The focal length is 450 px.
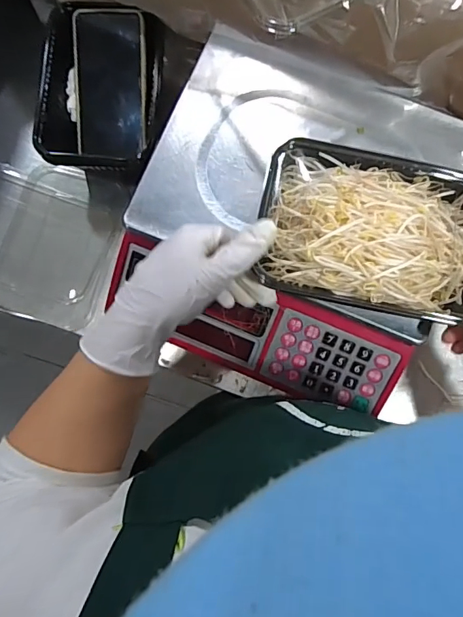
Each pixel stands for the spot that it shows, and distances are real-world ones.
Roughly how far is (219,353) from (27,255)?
0.815 feet

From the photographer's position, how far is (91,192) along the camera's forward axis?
523 mm

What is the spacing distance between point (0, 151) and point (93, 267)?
0.19 meters

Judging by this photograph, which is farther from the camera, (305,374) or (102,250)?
(102,250)

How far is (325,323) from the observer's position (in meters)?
0.42

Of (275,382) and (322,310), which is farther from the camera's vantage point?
(275,382)

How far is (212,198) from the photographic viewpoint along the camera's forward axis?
408 mm

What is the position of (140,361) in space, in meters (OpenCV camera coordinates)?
(-0.061, 0.036, 0.320)

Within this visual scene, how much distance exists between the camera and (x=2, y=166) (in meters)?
0.53

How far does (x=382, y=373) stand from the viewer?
0.42 metres

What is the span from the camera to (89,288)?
0.51 m

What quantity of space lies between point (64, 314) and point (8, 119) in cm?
26.0

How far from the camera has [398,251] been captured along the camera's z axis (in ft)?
1.06

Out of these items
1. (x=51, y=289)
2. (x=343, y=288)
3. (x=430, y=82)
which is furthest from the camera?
(x=51, y=289)

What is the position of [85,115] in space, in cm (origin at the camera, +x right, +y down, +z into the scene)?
(-15.9, -21.6, 49.8)

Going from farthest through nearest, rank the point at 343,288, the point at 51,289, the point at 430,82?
the point at 51,289, the point at 430,82, the point at 343,288

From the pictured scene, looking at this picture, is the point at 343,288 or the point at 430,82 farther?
the point at 430,82

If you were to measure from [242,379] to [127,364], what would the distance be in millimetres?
200

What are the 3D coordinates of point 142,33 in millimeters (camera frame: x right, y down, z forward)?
(-93, -295, 469)

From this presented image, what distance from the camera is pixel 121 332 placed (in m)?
0.31

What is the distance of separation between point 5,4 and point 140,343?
601 millimetres

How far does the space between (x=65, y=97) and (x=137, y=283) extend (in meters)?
0.30

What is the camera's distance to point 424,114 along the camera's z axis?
404 millimetres
